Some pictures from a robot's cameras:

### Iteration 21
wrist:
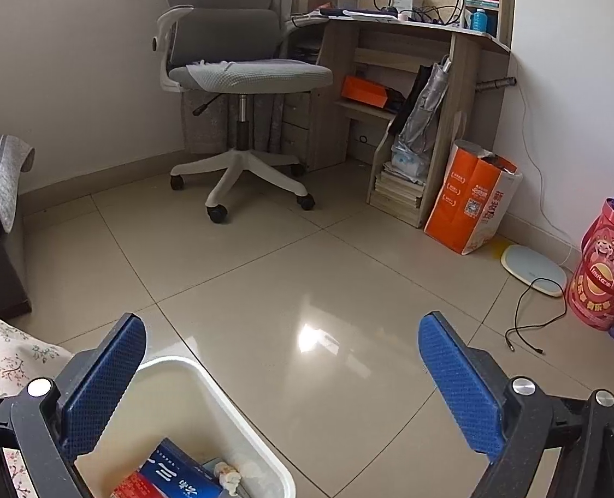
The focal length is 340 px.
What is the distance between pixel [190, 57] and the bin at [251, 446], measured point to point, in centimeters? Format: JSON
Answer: {"estimate_cm": 117.5}

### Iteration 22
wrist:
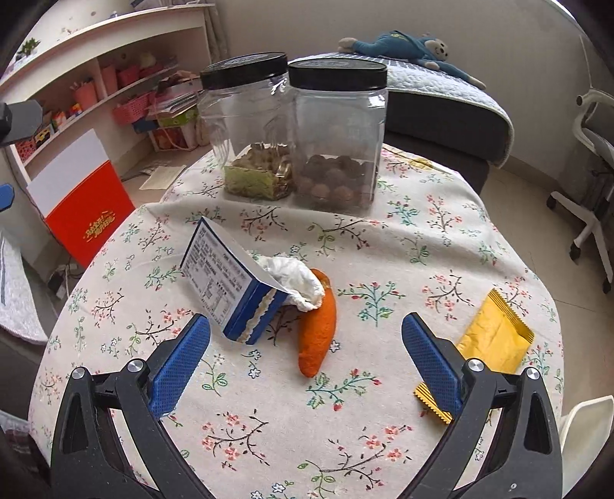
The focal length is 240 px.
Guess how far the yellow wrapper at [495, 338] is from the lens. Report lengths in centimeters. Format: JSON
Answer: {"estimate_cm": 14.0}
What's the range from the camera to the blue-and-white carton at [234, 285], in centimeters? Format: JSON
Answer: {"estimate_cm": 16.3}
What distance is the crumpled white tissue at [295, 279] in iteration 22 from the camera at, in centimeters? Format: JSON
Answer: {"estimate_cm": 17.0}
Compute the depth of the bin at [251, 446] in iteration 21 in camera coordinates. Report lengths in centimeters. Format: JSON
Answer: {"estimate_cm": 27.9}
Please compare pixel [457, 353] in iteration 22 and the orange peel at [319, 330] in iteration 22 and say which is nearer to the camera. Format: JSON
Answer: {"estimate": "pixel [457, 353] in iteration 22"}
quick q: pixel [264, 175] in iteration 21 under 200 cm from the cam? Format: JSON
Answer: {"estimate": true}
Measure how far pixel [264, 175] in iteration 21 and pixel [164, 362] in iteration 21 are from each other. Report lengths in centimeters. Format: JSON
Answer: {"estimate_cm": 94.6}
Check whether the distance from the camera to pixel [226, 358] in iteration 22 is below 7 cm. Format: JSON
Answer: {"estimate": false}
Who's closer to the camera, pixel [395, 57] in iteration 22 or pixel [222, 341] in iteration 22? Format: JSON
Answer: {"estimate": "pixel [222, 341] in iteration 22"}
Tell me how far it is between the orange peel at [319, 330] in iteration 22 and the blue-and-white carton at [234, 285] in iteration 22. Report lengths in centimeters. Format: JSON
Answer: {"estimate_cm": 6.8}
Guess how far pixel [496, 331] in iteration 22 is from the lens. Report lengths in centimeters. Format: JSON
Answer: {"estimate_cm": 14.4}
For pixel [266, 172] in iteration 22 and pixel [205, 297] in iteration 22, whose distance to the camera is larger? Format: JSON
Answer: {"estimate": "pixel [266, 172] in iteration 22"}
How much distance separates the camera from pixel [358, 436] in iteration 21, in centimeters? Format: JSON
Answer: {"estimate_cm": 54.1}
